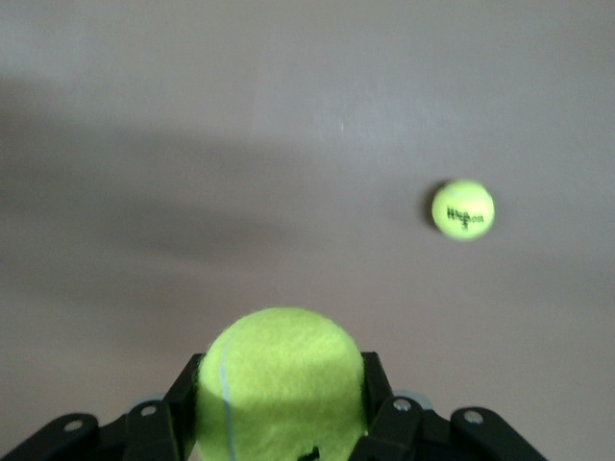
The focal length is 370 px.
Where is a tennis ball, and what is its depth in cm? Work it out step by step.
Position in the image: (281, 376)
Edges: (197, 384), (362, 384)
Apparent size = 362 - 197 = 165 px
Actual size ~ 5.8 cm
Distance = focal length * actual size / apparent size = 370 * 5.8 / 165 = 13.0 cm
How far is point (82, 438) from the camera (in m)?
0.10
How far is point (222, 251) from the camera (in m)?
0.49
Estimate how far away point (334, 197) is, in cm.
47.1
